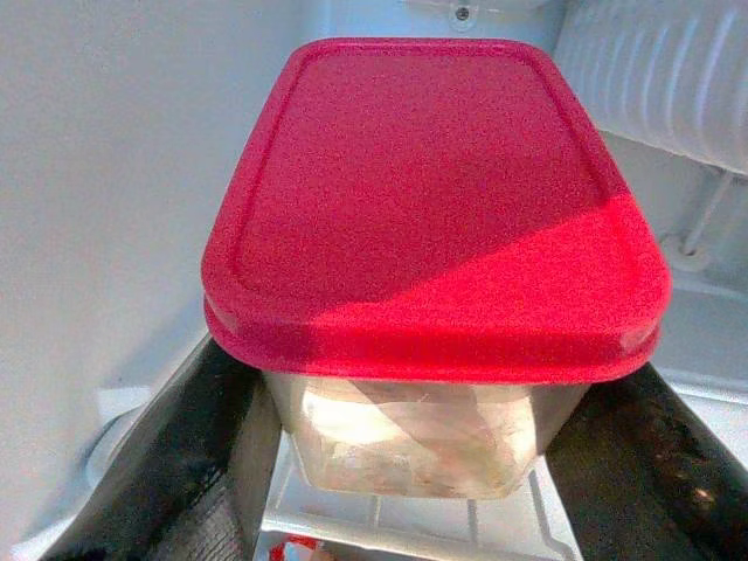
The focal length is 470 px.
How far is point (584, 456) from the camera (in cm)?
7.5
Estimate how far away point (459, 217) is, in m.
0.067
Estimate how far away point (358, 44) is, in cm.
10.7
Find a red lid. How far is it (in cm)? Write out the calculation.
Pixel: (429, 221)
Endpoints: (222, 205), (639, 214)
Apparent size = √((639 − 222)² + (214 − 205)²) = 417 px
Real size ≈ 5.9 cm
Depth = focal length × real size ÷ apparent size = 470 × 5.9 ÷ 417 = 6.6 cm
